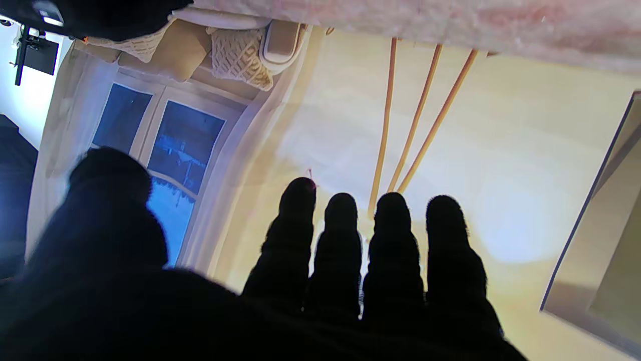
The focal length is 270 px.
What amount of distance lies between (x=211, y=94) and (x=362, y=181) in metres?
0.482

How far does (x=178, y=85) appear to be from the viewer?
2.558ft

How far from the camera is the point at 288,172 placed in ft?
2.178

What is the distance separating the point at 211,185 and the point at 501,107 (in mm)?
668

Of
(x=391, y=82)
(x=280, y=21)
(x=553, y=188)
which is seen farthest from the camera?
(x=280, y=21)

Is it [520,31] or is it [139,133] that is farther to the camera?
[139,133]

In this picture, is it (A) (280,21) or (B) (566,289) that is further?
(A) (280,21)

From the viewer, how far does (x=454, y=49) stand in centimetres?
51.4

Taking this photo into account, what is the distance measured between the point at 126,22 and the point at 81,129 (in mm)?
921

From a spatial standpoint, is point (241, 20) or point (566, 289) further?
point (241, 20)

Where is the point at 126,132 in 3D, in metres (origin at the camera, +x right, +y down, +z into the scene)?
(-0.603, -0.136, 0.832)

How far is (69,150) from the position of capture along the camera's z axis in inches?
35.17

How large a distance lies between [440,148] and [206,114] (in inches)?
23.34

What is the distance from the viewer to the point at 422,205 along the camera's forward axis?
22.00 inches

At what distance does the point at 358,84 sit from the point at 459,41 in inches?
8.63

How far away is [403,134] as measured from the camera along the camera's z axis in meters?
0.573

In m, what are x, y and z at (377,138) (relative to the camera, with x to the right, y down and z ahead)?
(0.119, -0.084, 0.601)

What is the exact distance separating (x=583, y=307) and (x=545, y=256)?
9.2 cm

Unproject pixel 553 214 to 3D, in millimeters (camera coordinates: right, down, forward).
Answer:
(386, 64, 455)

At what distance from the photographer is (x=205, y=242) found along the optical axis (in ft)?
2.351

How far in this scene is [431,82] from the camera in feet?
1.775

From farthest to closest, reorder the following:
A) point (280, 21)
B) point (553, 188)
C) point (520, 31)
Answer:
point (280, 21) > point (553, 188) > point (520, 31)

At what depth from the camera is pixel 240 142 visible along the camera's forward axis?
70.6 cm
